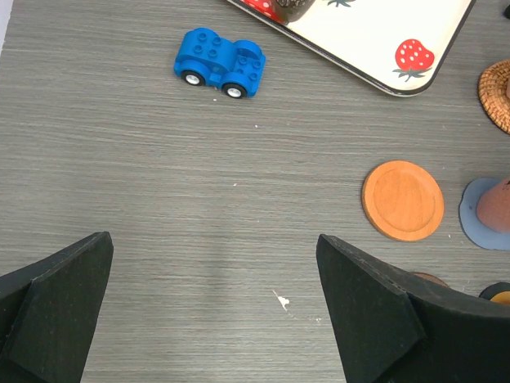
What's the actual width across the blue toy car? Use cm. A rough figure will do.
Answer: 5
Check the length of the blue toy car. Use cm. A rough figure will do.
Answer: 9
